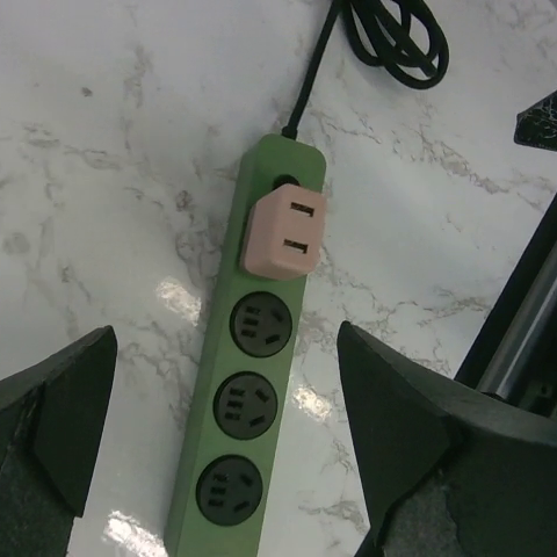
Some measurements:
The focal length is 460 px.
Input: Which of the plug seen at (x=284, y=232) or the round socket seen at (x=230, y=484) has the larger y coordinate if y increases downward in the image?
Output: the round socket
Input: If a waterline drawn on the image rose steadily from its bottom edge, which of the plug or the round socket would it reach first?
Output: the round socket
